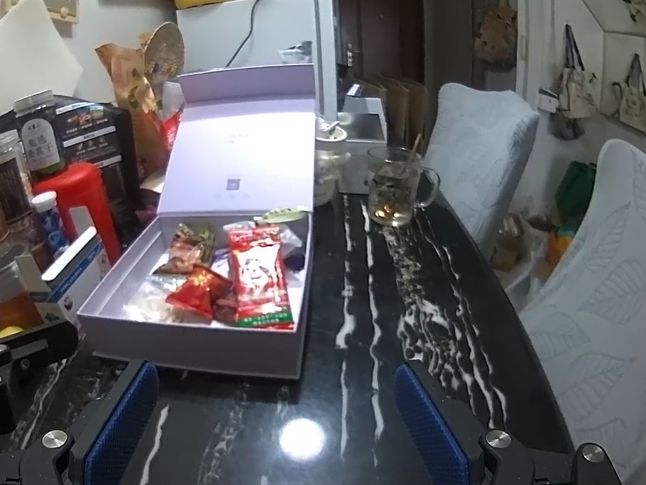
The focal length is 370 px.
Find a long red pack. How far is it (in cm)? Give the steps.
Pixel: (257, 275)
Endpoints: (232, 278), (283, 275)
Apparent size = sqrt((283 - 232)^2 + (278 - 275)^2) = 51 px
True size: about 5.5 cm
Distance = focal length * true size / apparent size = 370 * 5.5 / 51 = 39.9 cm
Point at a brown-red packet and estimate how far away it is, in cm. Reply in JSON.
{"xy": [184, 246], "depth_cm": 45.0}
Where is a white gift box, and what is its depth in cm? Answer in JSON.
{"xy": [205, 349], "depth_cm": 31.6}
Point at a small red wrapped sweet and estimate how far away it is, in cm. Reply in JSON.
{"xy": [195, 296], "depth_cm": 38.6}
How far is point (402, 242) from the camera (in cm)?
51.0
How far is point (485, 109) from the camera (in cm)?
73.3
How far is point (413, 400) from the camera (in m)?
0.102
